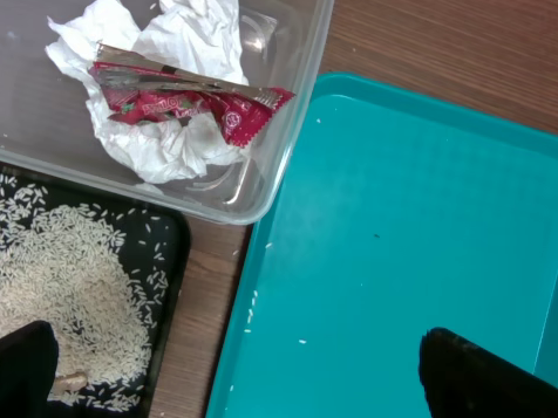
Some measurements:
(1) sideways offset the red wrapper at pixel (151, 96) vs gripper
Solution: 6 cm left
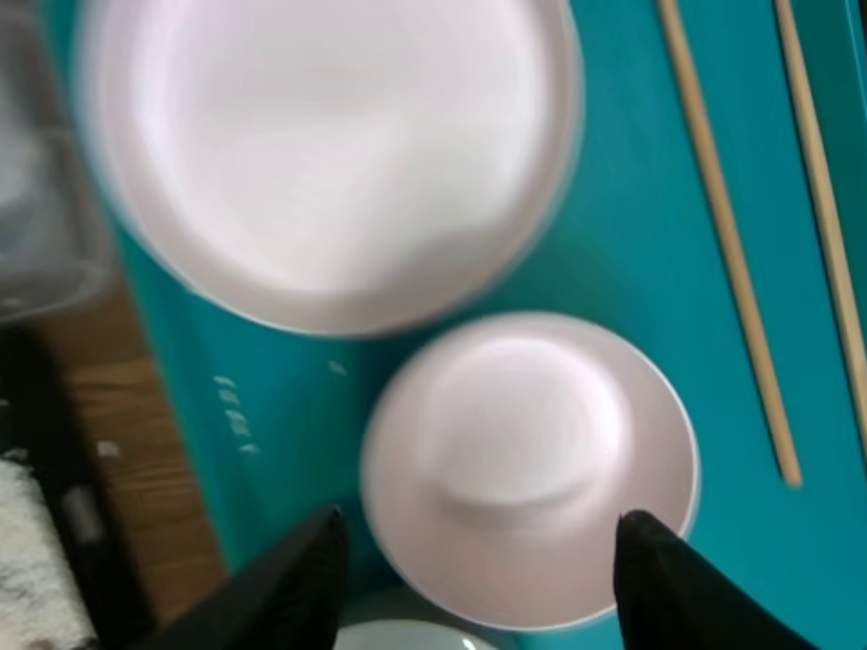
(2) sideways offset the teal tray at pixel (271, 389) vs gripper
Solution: 9 cm left
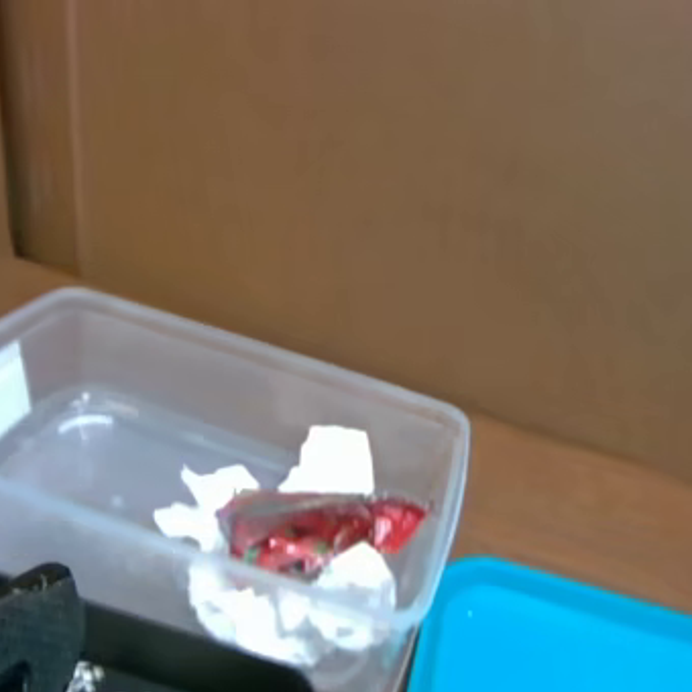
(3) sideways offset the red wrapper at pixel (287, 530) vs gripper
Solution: 7 cm left
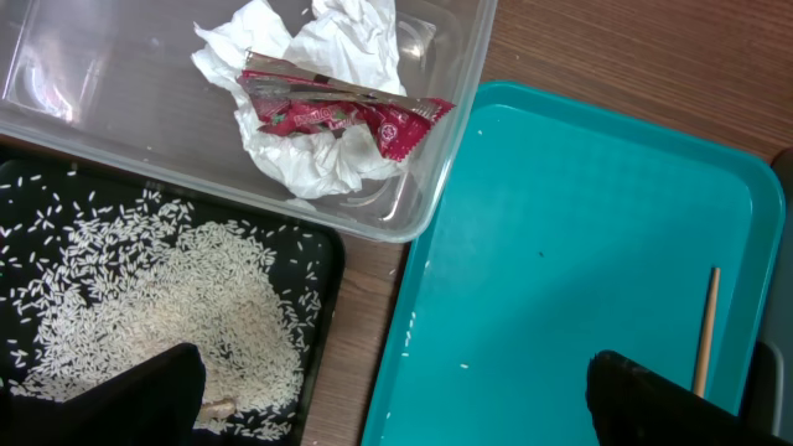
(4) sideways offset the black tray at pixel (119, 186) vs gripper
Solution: 21 cm left
